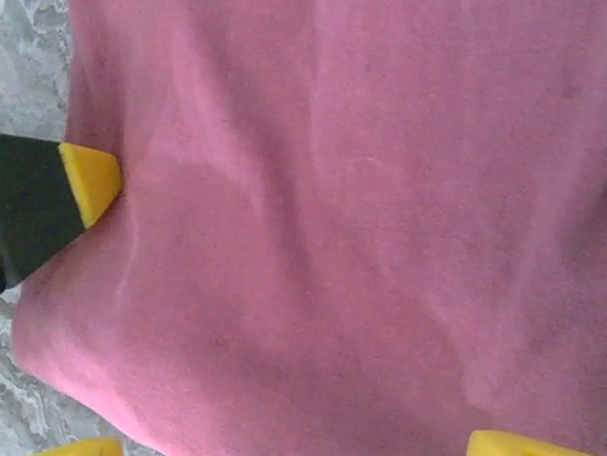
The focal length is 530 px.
In this photo, of the spot at pixel (168, 236) and the spot at pixel (338, 94), the more distant one is the spot at pixel (168, 236).
The estimated distance from the spot at pixel (338, 94) to the spot at pixel (97, 111) is 131mm.
The estimated depth of the spot at pixel (4, 363) from the camera is 300mm.
Straight-line distance, the spot at pixel (374, 280) to the spot at pixel (595, 374): 62mm.
In the real scene, the spot at pixel (4, 363) and the spot at pixel (235, 96) are separated by 224mm, point to point.
Measured from the camera, the spot at pixel (97, 111) is 245mm away.
The camera is separated from the spot at pixel (595, 374) by 118mm.
